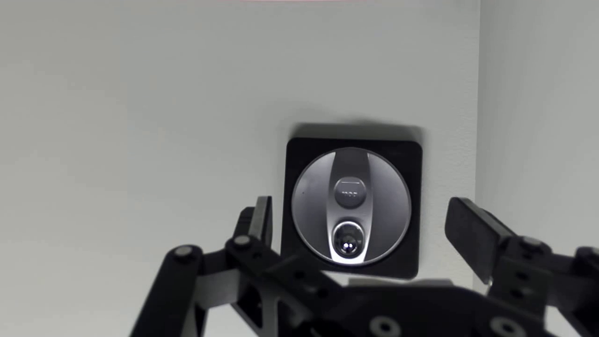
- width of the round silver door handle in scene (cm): 7.9
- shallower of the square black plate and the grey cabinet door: square black plate
